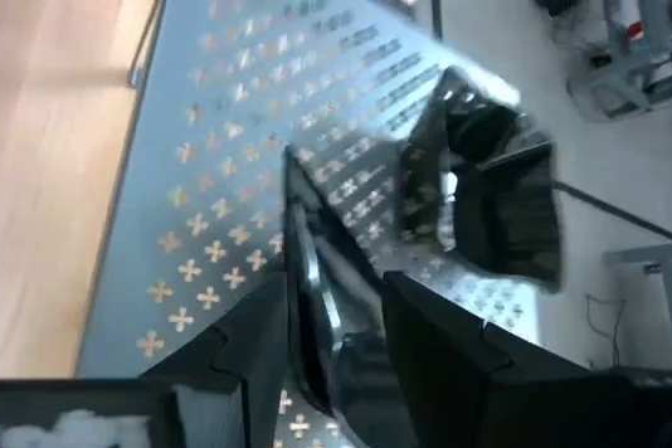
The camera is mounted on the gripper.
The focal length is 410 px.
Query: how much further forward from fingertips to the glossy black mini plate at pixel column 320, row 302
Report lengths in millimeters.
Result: The glossy black mini plate at pixel column 320, row 302: 11 mm.
